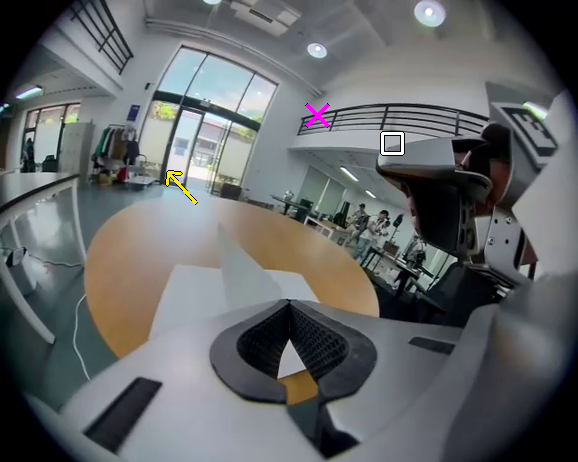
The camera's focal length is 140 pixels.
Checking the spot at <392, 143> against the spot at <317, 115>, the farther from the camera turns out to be the spot at <317, 115>.
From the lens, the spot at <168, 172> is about 2.84 meters away.
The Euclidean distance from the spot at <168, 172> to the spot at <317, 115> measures 4.52 meters.
